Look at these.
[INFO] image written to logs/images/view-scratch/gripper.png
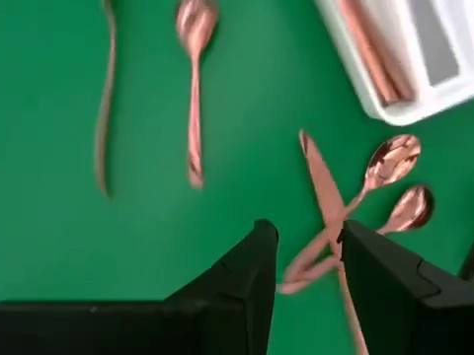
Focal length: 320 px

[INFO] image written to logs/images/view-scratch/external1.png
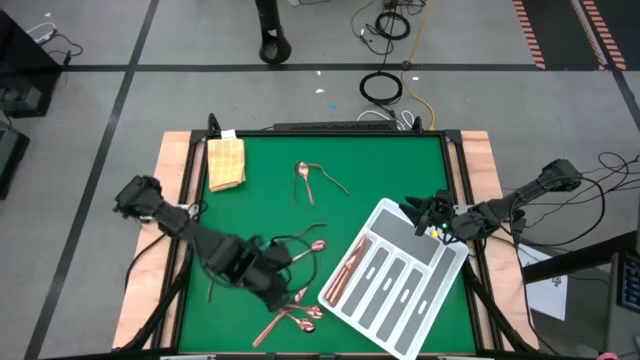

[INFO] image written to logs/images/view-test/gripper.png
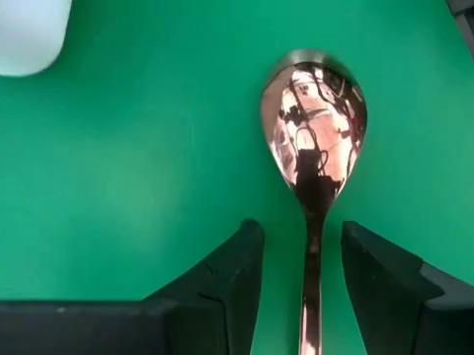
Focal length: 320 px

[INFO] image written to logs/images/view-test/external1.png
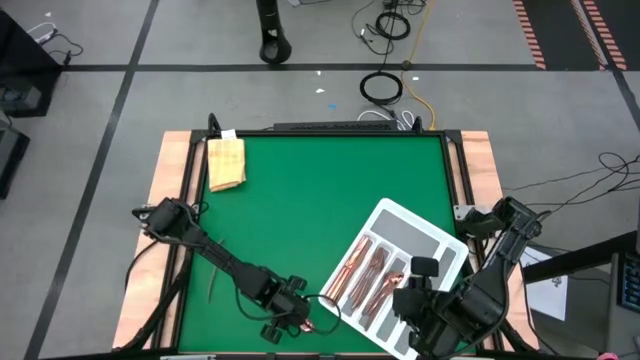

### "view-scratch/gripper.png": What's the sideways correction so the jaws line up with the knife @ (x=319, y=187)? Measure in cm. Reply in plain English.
The lateral move that lines the hand up with the knife @ (x=319, y=187) is 2.6 centimetres to the right.

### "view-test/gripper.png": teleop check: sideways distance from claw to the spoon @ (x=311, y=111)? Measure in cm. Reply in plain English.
The left/right gap between the gripper fingers and the spoon @ (x=311, y=111) measures 0.1 centimetres to the right.

